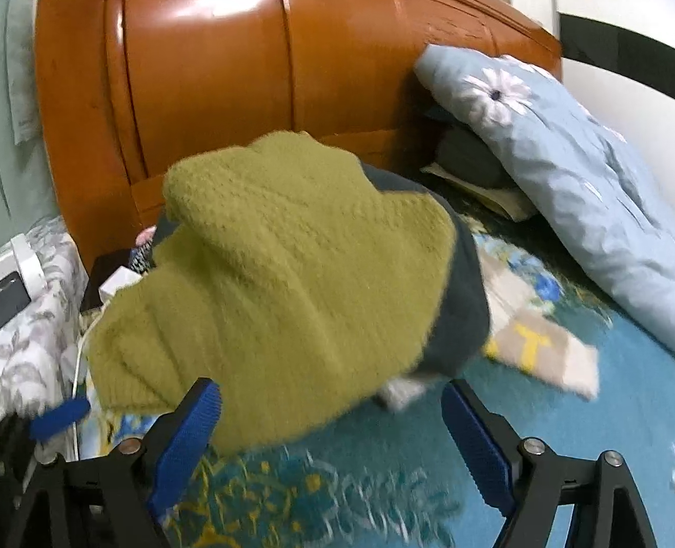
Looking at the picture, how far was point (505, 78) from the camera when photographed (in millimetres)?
438

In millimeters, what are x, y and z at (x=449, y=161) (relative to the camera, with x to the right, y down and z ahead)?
(236, -241, 604)

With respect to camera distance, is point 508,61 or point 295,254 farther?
point 508,61

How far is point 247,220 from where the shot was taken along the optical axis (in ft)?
0.686

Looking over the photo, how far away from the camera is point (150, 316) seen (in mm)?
254

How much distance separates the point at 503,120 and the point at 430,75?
0.169 m

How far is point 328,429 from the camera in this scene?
23.2 centimetres

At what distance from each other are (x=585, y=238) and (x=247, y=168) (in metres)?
0.472

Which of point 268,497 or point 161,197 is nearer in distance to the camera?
point 268,497

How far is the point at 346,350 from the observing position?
19.1cm

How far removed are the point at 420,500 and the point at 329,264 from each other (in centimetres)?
18.7

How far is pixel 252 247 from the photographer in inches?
7.74

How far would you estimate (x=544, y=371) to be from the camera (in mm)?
263

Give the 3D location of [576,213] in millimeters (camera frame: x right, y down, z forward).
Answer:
(368, -101, 373)

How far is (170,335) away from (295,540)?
0.187 metres

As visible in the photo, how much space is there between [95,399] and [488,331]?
40.0 centimetres

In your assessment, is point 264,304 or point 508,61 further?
point 508,61

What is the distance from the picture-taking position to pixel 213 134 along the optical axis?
0.442 m

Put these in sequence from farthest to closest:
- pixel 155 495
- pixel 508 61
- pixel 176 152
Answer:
1. pixel 508 61
2. pixel 176 152
3. pixel 155 495

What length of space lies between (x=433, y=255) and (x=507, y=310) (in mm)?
157

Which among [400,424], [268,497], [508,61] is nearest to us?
[268,497]

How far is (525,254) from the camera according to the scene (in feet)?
1.497

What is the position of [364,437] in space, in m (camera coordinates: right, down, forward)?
(0.023, 0.131, 0.227)
